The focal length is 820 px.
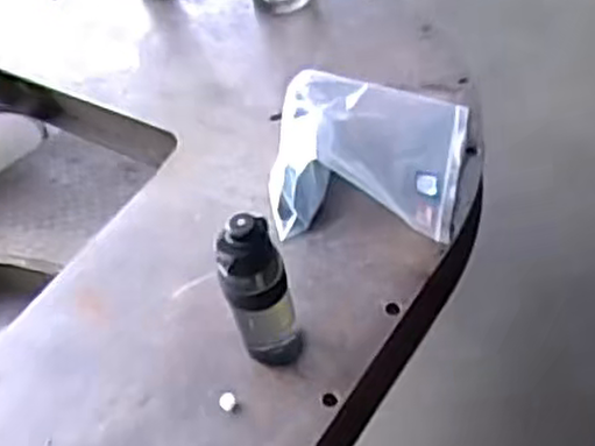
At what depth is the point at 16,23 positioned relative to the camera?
1.644 m

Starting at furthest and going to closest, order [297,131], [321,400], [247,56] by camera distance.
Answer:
[247,56], [297,131], [321,400]

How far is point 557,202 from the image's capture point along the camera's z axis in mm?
1868

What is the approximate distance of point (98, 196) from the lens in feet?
6.665

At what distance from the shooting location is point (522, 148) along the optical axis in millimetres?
1879

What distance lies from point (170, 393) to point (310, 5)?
2.675ft

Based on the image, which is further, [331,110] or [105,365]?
[331,110]

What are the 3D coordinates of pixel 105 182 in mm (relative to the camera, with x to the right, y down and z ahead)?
(-485, -98, 2112)

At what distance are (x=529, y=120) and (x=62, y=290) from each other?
1166 millimetres

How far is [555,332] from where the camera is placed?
1.836 metres

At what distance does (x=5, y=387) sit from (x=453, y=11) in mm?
1495

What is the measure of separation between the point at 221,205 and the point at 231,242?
0.344 metres

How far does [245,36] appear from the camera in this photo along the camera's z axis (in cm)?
151.0

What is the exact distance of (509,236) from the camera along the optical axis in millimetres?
1868

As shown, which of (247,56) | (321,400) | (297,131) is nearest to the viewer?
(321,400)

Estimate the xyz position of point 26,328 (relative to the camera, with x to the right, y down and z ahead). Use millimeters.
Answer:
(-379, 150, 1147)

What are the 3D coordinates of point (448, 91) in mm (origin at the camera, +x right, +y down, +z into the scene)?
(236, -201, 1302)

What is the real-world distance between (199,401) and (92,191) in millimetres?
1123

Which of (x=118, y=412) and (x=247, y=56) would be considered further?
(x=247, y=56)

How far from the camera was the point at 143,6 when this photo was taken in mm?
1615

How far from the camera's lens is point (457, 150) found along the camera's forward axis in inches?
48.45

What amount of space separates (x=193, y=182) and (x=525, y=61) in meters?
1.042
